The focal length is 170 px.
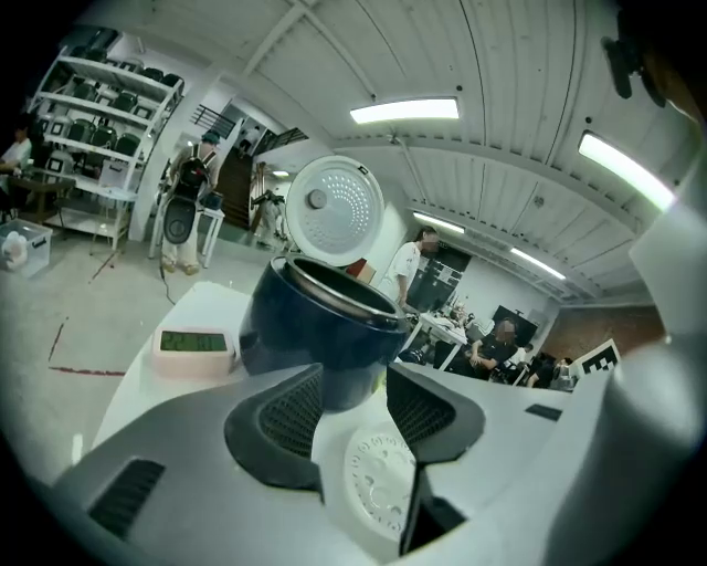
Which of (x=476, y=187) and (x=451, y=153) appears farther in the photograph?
(x=476, y=187)

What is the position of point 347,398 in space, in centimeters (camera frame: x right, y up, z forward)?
(-1.1, -16.6, 20.9)

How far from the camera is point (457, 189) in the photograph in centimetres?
251.5

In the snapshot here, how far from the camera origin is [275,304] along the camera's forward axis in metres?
0.185

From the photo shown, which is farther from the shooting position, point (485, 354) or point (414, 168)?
point (414, 168)

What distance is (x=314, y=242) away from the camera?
0.381 metres

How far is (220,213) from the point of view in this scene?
5.473ft

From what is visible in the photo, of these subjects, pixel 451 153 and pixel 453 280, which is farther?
pixel 453 280

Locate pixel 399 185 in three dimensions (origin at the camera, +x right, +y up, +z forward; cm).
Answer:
(98.0, 213.8, 333.9)

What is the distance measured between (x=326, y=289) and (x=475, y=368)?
2248 millimetres

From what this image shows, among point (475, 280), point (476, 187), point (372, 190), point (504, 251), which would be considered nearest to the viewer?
point (372, 190)

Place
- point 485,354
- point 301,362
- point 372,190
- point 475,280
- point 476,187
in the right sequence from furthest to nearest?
point 475,280 → point 476,187 → point 485,354 → point 372,190 → point 301,362

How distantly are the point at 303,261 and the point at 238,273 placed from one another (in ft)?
8.166

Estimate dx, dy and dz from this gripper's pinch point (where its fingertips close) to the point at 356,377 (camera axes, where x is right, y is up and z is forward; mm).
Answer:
(-6, -69, 87)

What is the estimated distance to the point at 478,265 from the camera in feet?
13.630

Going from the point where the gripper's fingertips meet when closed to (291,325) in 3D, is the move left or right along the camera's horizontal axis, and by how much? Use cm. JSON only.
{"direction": "left", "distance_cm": 7.9}

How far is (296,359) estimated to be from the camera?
17.6cm

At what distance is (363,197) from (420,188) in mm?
3372

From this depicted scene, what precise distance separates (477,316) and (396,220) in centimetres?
352.0

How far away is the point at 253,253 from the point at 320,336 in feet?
10.773

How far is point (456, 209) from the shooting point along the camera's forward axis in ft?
10.244

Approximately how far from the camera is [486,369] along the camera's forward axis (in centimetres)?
150.4

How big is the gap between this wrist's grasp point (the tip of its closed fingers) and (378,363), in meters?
0.115

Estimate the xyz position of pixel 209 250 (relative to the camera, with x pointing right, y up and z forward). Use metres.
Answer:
(-1.872, 0.404, 1.736)

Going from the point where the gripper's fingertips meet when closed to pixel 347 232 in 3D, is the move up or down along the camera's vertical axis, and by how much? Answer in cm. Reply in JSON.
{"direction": "up", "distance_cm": 18.1}

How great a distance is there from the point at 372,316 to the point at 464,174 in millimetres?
3059

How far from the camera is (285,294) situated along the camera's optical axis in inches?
7.15
